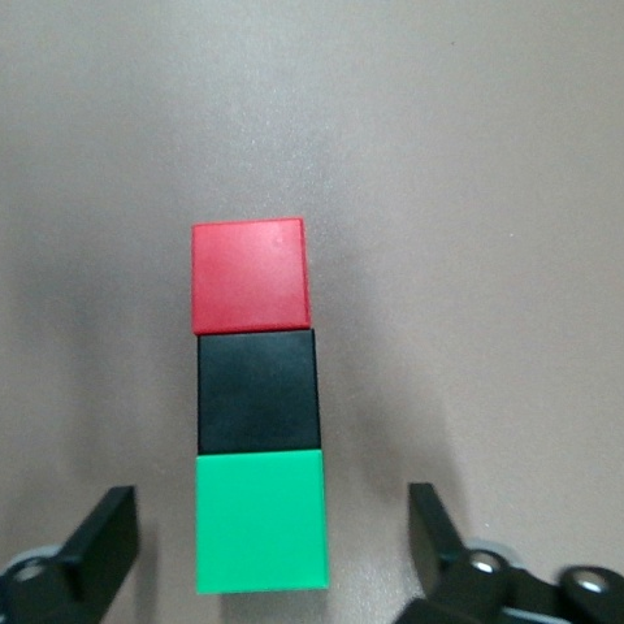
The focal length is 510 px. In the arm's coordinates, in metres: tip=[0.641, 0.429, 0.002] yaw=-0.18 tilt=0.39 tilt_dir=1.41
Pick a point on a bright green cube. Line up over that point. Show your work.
Bright green cube: pixel (260, 501)
Spot straight below the gripper: (272, 497)
Error right in the image ≈ -0.001 m
Error up in the image ≈ 0.003 m
Image right, in the arm's axes = (cos(yaw), sin(yaw)) = (cos(-0.18), sin(-0.18)) = (0.984, -0.179)
Image up, in the arm's axes = (-sin(yaw), cos(yaw)) = (0.179, 0.984)
Move = error right * image right + error up * image up = -0.001 * (0.984, -0.179) + 0.003 * (0.179, 0.984) = (0.000, 0.003) m
New position = tip + move = (0.641, 0.429) + (0.000, 0.003) = (0.641, 0.432) m
Length of the move = sqrt(0.000^2 + 0.003^2) = 0.003 m
Already lined up (within 0.02 m)? 0.003 < 0.02, so yes
